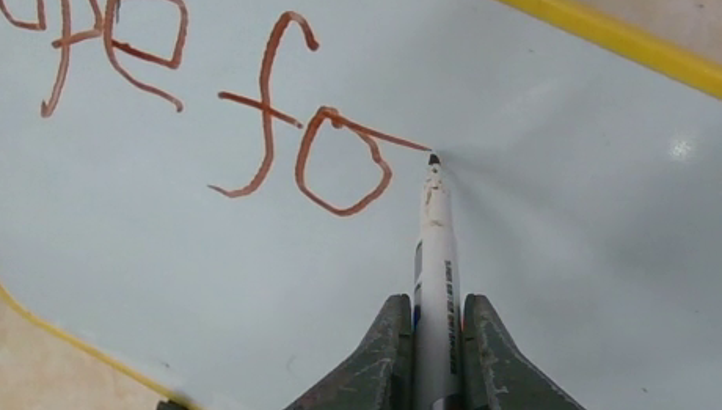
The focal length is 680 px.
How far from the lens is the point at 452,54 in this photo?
6.69 inches

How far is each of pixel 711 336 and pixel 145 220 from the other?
211 millimetres

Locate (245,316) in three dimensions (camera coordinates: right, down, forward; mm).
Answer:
(-46, 46, 288)

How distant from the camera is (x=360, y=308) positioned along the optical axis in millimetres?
248

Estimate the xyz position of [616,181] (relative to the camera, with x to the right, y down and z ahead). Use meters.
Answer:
(0.066, -0.006, 0.170)

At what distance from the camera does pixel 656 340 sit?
0.193 meters

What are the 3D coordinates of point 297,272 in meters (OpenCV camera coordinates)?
(-0.022, 0.025, 0.253)

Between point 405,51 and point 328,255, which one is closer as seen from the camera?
point 405,51

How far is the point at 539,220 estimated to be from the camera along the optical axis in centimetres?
18.8

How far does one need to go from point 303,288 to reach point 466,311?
0.135m

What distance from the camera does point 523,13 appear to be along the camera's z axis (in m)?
0.155

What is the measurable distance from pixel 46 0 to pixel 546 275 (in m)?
0.179

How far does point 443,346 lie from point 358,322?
5.49 inches

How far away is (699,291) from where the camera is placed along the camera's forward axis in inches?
6.94

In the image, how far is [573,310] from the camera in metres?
0.200

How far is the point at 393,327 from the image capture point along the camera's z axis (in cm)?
11.8

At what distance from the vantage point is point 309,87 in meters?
0.198

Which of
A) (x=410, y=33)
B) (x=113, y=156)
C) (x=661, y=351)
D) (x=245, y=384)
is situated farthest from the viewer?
(x=245, y=384)

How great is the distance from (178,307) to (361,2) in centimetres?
18.4

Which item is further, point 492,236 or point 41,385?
point 41,385

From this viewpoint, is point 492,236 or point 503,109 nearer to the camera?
point 503,109

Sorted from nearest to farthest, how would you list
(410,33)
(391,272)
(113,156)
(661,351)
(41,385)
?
1. (410,33)
2. (661,351)
3. (391,272)
4. (113,156)
5. (41,385)

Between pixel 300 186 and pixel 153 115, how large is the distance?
0.185ft
